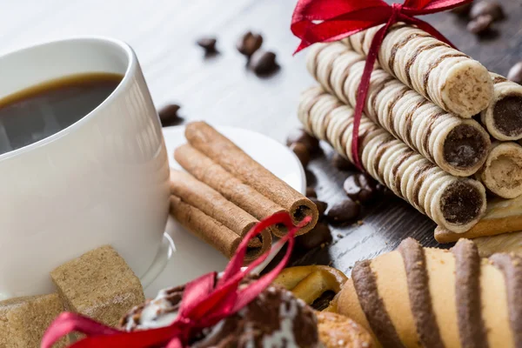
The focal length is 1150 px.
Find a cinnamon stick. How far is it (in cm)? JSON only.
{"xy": [250, 172], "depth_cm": 46.3}
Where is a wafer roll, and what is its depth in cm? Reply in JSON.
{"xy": [394, 163], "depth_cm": 44.3}
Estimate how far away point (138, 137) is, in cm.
41.9
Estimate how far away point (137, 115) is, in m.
0.417
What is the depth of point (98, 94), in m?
0.444
